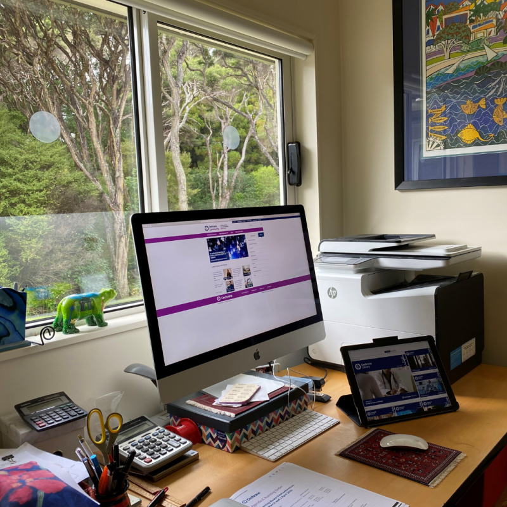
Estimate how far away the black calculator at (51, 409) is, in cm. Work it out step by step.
Edges: (15, 405), (87, 412)
Physical size across the view ≈ 15.6 cm
Apparent size = √((87 − 15)² + (412 − 405)²) = 72 px
Focal length ≈ 490 px
Depth = focal length × physical size ÷ apparent size = 490 × 15.6 ÷ 72 = 106.2 cm
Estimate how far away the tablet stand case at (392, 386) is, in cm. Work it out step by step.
Edges: (350, 390), (444, 368)
Physical size across the view ≈ 25.9 cm
Apparent size = √((444 − 350)² + (390 − 368)²) = 97 px
Depth = focal length × physical size ÷ apparent size = 490 × 25.9 ÷ 97 = 130.8 cm
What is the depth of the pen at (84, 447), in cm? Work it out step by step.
Edges: (78, 434), (91, 456)
Physical size across the view ≈ 4.5 cm
Apparent size = √((91 − 78)² + (456 − 434)²) = 26 px
Depth = focal length × physical size ÷ apparent size = 490 × 4.5 ÷ 26 = 84.8 cm
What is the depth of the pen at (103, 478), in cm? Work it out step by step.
Edges: (105, 465), (102, 495)
Physical size across the view ≈ 4.9 cm
Apparent size = √((105 − 102)² + (495 − 465)²) = 30 px
Depth = focal length × physical size ÷ apparent size = 490 × 4.9 ÷ 30 = 80.0 cm
